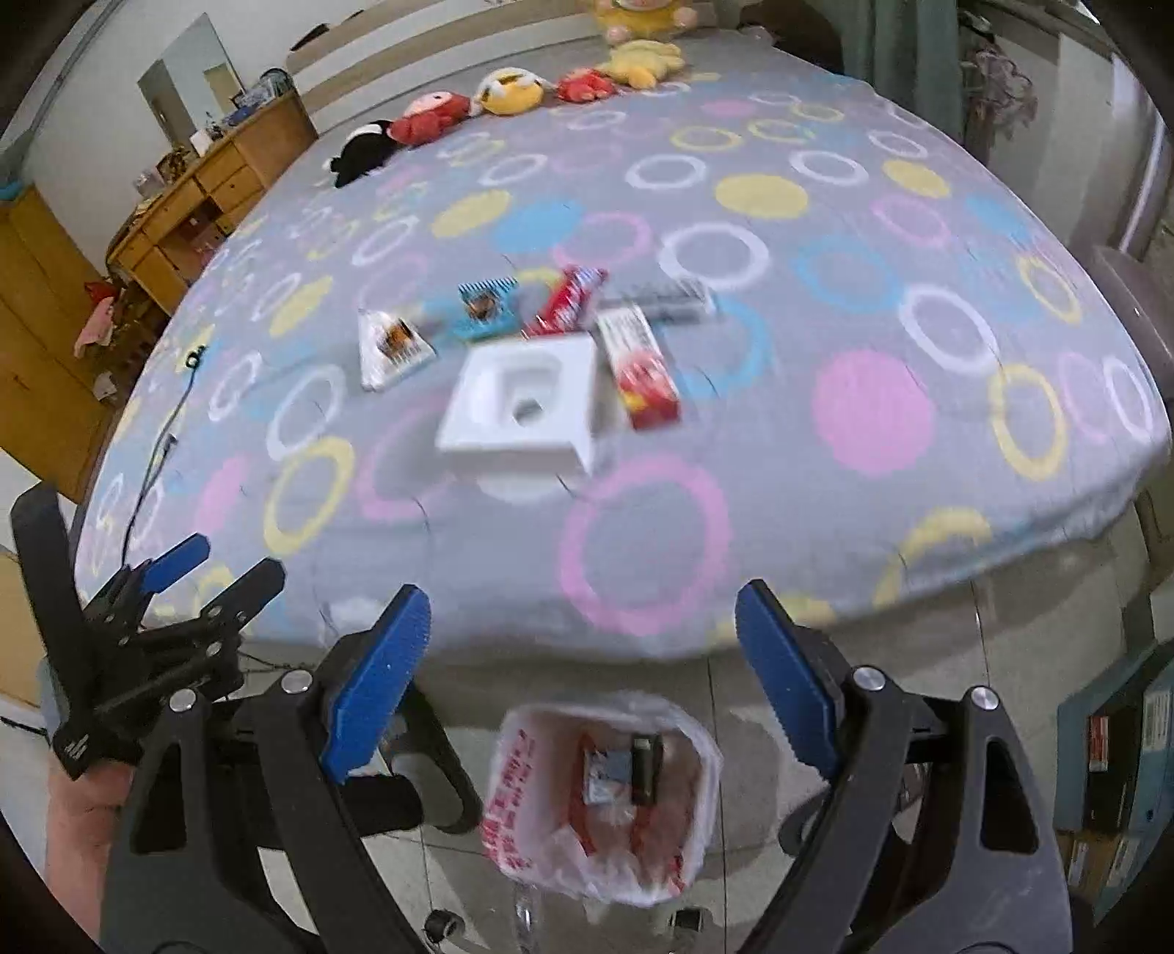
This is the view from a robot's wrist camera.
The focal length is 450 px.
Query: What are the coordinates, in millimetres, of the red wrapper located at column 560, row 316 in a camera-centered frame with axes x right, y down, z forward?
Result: [-20, -116, 325]
